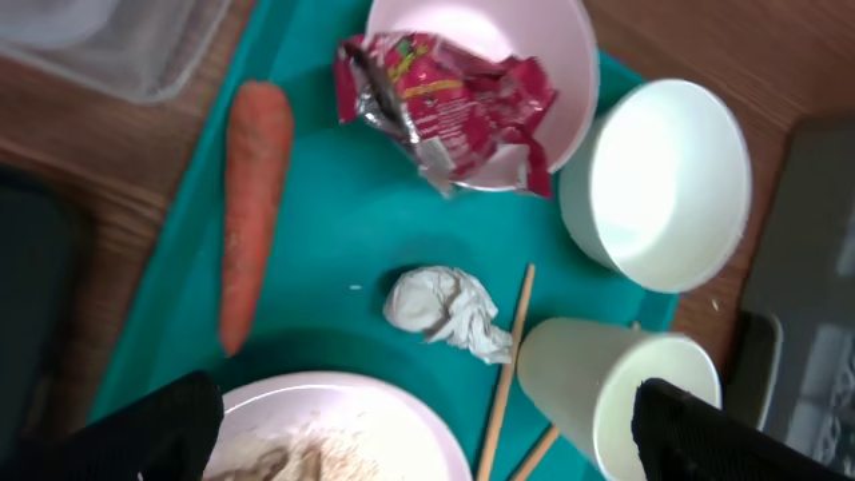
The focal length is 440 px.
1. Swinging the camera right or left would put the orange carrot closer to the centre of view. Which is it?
left
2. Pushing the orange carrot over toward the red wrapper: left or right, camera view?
right
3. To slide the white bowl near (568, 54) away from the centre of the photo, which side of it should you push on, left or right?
left
